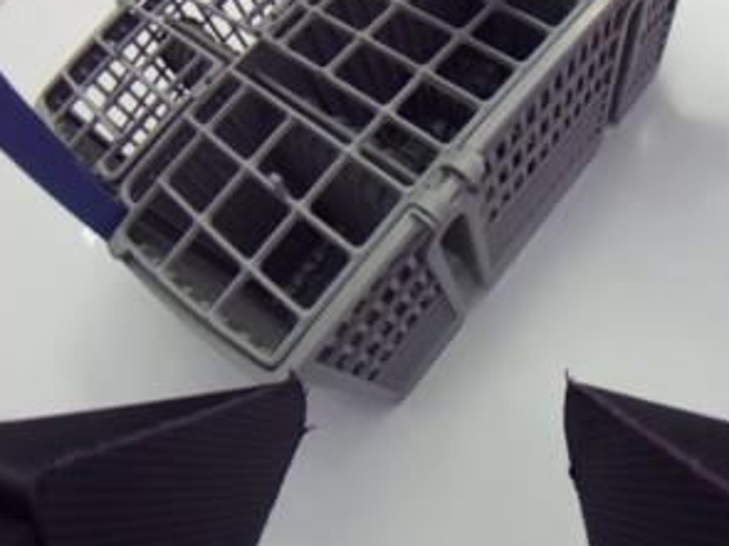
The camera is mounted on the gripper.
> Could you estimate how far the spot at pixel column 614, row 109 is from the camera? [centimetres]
~22.0 centimetres
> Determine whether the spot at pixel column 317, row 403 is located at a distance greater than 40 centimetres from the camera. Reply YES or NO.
NO
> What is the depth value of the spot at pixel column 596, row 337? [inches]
~8.4 inches
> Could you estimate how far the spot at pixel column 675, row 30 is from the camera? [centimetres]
~24.4 centimetres
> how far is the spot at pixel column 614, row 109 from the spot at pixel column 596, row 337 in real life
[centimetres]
~10.0 centimetres
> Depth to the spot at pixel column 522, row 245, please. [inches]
~9.1 inches
